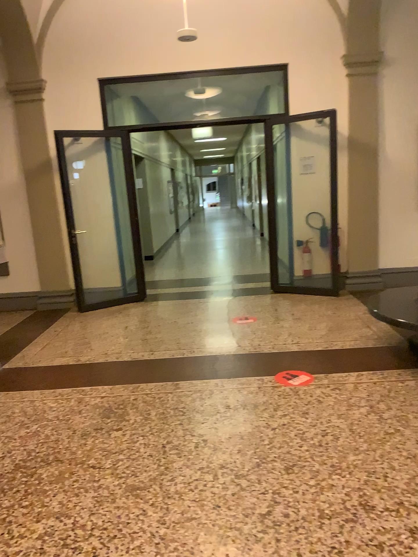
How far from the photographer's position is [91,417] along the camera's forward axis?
10.3ft

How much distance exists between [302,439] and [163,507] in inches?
36.4

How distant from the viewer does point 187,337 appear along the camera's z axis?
466 centimetres

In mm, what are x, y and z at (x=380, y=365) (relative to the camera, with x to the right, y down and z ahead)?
(1369, 738, 3658)

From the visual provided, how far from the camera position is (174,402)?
3293 mm

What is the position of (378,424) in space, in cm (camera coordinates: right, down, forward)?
(104, 92, 281)

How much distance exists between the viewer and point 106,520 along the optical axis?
2.14m

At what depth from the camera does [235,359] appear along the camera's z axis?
402 cm

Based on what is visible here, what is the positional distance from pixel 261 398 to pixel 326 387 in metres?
0.50

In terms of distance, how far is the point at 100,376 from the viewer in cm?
383

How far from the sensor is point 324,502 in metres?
2.16

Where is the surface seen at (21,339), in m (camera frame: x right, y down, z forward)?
(-2.01, 0.72, 4.97)

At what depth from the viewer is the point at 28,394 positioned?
141 inches

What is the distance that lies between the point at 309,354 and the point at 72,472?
2221mm

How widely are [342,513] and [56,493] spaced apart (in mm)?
1397

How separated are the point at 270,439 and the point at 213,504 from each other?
2.11 ft

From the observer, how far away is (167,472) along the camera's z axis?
2.47 metres
